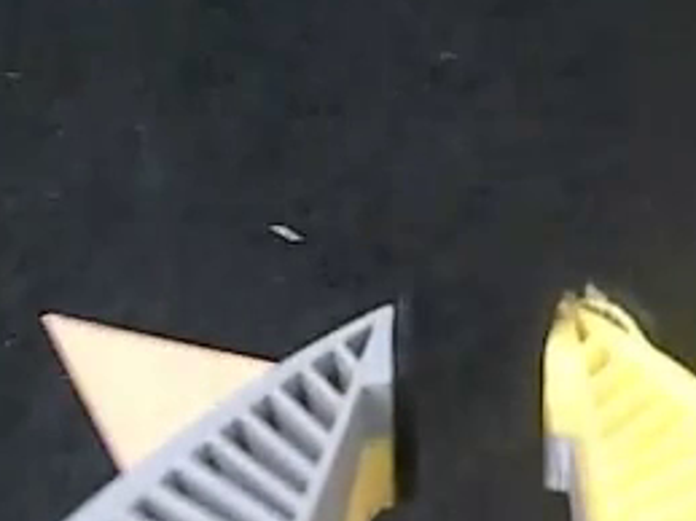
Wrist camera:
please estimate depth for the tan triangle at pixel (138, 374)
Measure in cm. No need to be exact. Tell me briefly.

The distance from the camera to the tan triangle at pixel (138, 374) is 18 centimeters.

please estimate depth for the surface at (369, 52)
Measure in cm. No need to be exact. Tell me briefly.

The distance from the camera to the surface at (369, 52) is 20 centimeters.

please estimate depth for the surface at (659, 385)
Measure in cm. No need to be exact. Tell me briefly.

The distance from the camera to the surface at (659, 385) is 12 centimeters.

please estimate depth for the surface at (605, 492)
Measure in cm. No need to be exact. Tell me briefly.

The distance from the camera to the surface at (605, 492) is 11 centimeters.

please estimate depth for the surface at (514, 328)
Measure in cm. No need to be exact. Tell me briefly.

The distance from the camera to the surface at (514, 328) is 18 centimeters.

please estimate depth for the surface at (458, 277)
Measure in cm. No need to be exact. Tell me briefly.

The distance from the camera to the surface at (458, 277) is 18 centimeters.

